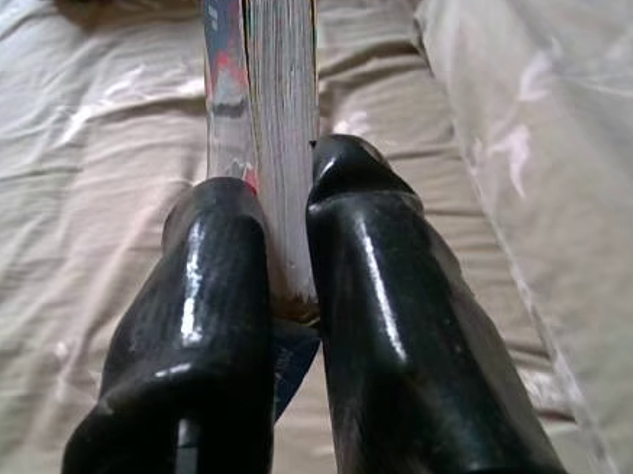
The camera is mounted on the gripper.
Question: Depth reading at the book at (x=274, y=106)? Tell me briefly.
Answer: Roughly 0.087 meters.

Question: Compute the depth of pixel (x=364, y=15) in camera coordinates. Tell me briefly.
Answer: It's roughly 0.743 meters from the lens.

Question: From the camera's point of view, is pixel (x=6, y=287) more than 0.2 meters away?
Answer: Yep

Question: Find the distance between pixel (x=47, y=48) and the camera. Tell me briefly.
Answer: 0.796 meters from the camera.

Question: What is the direct line distance between pixel (x=364, y=15) and the book at (x=274, y=106)? Tell me briefly.
Answer: approx 0.708 meters

